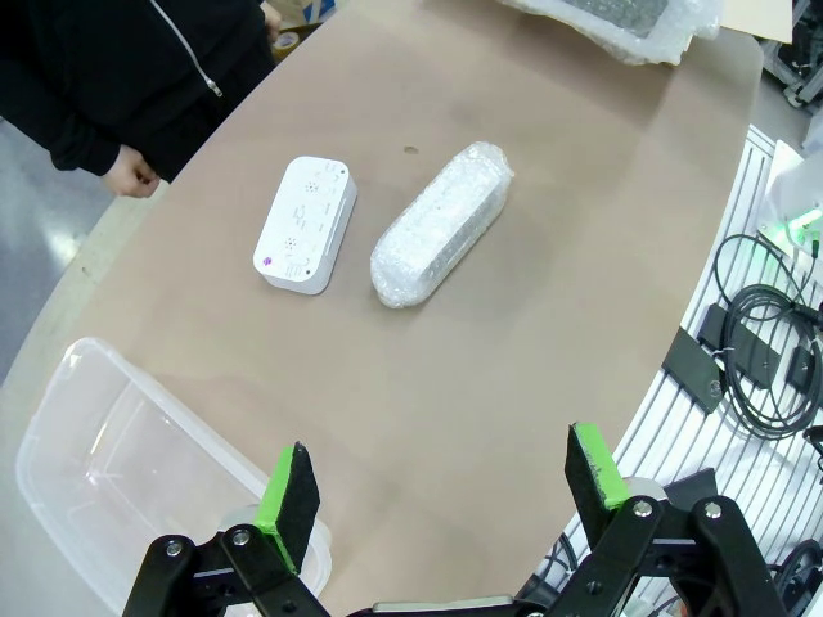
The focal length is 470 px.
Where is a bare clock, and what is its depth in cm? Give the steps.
Position in the image: (304, 224)
Edges: (269, 211), (342, 235)
Apparent span = √((342 − 269)² + (235 − 211)²) = 77 px
Real span ≈ 8.0 cm
Distance from the camera = focal length × real span / apparent span = 470 × 8.0 / 77 = 48.8 cm
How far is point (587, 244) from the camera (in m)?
0.471
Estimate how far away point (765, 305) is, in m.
0.575
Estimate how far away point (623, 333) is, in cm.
44.6
